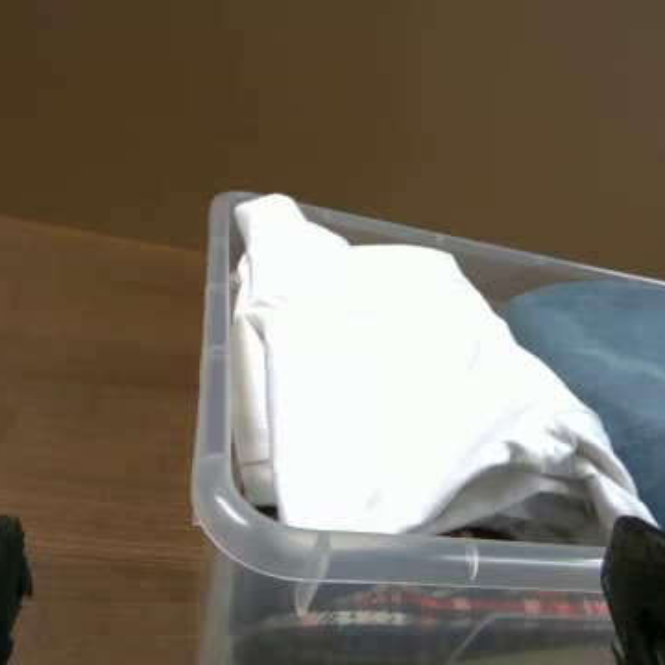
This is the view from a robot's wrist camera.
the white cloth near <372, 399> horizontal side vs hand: right
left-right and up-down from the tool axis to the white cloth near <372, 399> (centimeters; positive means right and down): 2.1, 5.3
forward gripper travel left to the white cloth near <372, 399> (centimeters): 12.7
